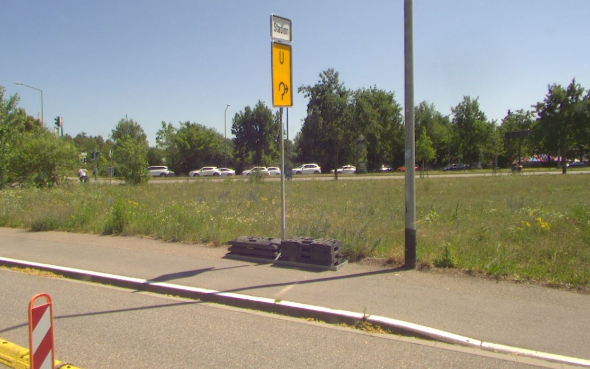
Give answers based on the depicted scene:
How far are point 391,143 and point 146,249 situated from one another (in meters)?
72.3

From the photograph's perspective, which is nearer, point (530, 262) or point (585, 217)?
point (530, 262)

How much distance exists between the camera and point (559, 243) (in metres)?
7.35

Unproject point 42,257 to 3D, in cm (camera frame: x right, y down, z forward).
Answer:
(-418, 117, 740)

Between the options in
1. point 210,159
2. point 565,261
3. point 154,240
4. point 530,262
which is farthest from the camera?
point 210,159

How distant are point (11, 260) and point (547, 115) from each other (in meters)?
61.9

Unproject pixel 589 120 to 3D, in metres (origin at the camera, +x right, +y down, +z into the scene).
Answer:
(33.52, -7.14, 56.34)

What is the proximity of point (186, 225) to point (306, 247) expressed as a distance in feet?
11.0

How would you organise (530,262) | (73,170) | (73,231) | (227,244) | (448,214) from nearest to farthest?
1. (530,262)
2. (227,244)
3. (73,231)
4. (448,214)
5. (73,170)

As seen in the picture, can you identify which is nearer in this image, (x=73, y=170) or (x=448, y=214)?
(x=448, y=214)

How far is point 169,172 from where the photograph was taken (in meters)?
59.2

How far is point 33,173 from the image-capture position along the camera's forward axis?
24343 millimetres

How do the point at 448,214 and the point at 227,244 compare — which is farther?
the point at 448,214

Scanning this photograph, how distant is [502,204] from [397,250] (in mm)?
12298

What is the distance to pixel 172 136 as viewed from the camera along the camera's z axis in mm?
67588

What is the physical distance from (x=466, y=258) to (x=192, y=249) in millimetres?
4384

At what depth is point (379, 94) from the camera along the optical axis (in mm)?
74068

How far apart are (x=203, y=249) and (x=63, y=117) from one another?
40.1m

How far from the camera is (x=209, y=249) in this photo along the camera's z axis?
7947mm

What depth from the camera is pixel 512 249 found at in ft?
24.9

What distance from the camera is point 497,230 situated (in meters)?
9.33

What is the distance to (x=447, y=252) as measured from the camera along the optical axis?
22.2 feet

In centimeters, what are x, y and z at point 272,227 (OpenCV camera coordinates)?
(-46, 81, 908)
